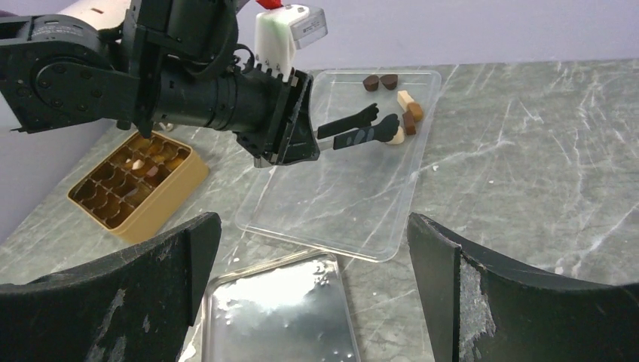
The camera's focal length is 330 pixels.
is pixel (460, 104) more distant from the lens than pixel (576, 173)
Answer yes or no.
Yes.
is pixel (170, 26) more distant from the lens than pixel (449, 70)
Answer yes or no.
No.
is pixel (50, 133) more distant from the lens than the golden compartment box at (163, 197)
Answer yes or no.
Yes.
